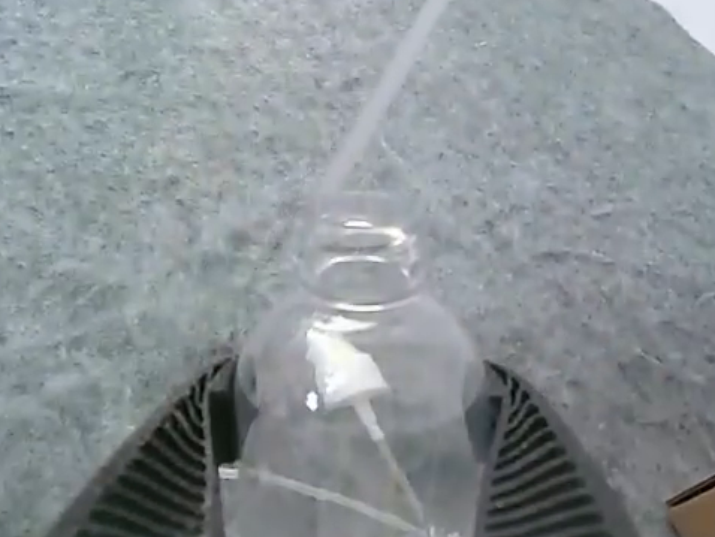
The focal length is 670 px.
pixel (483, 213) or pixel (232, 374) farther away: pixel (483, 213)
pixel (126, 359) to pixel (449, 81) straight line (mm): 196
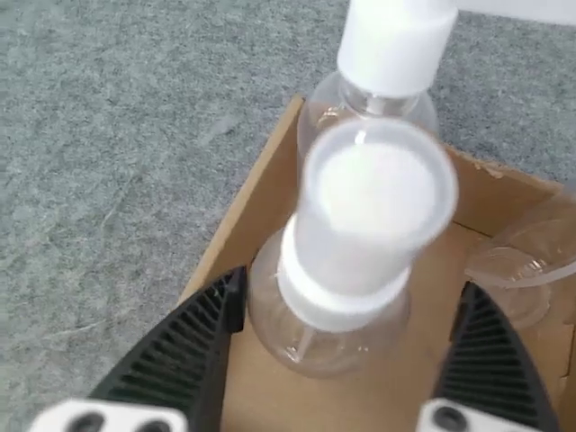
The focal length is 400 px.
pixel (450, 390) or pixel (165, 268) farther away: pixel (165, 268)
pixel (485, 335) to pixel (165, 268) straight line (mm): 202
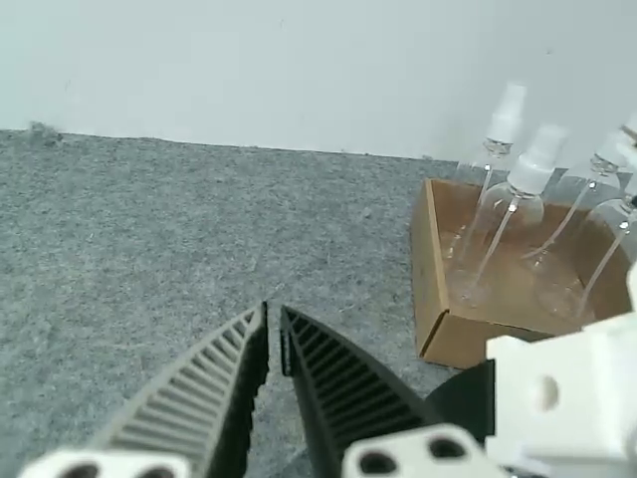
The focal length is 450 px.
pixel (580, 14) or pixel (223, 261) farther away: pixel (580, 14)
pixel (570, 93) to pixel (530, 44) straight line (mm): 98
